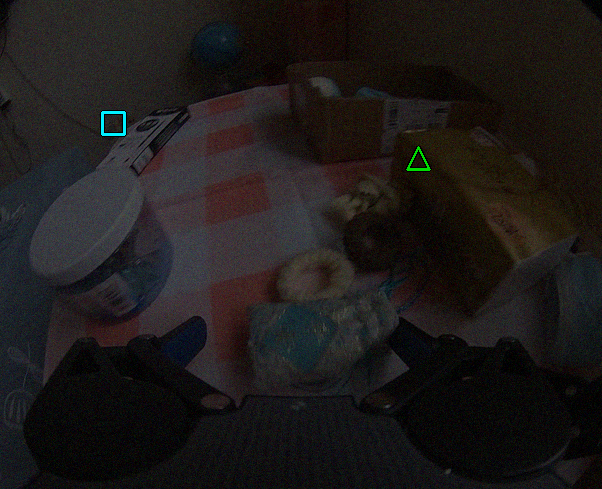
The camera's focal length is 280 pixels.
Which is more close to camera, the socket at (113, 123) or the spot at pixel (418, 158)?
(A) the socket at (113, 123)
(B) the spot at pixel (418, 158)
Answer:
B
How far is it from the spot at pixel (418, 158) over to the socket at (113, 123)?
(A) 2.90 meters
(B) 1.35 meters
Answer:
B
